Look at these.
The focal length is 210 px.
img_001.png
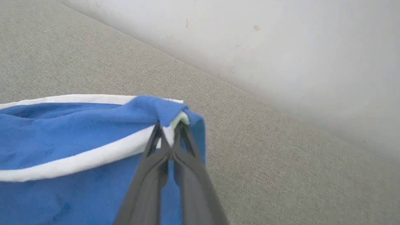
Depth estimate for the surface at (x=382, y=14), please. Roughly 10.5 inches.
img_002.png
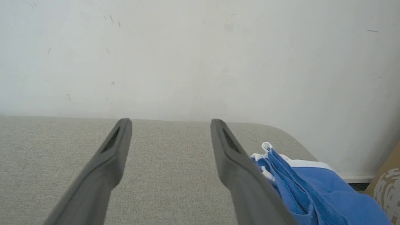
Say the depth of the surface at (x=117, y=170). 3.3 inches.
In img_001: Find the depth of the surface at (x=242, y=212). 9.4 inches from the camera.
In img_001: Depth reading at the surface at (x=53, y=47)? 12.1 inches, roughly.
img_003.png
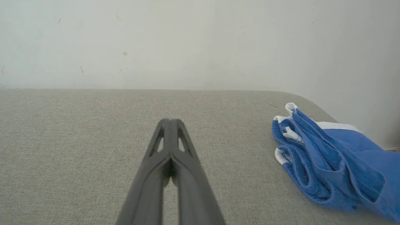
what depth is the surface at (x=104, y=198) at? I'd say 8.4 inches.
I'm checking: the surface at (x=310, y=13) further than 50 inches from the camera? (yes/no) no
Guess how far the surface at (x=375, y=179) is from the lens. The camera is 8.7 inches from the surface at (x=375, y=179).
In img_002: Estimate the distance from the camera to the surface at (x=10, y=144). That's 12.4 inches.
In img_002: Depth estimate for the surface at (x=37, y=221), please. It's about 8.5 inches away.
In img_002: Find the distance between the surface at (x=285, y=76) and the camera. The camera is 24.0 inches from the surface at (x=285, y=76).
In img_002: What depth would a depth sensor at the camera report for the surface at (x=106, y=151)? Somewhere near 3.3 inches.
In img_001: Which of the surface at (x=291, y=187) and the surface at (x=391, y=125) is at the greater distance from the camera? The surface at (x=391, y=125) lies farther out.
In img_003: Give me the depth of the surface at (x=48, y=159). Roughly 9.5 inches.
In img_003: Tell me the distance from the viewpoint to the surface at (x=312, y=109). 18.5 inches or so.
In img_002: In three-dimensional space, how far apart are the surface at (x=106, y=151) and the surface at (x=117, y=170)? Around 0.4 inches, point to point.
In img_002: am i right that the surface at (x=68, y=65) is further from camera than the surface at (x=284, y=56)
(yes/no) no
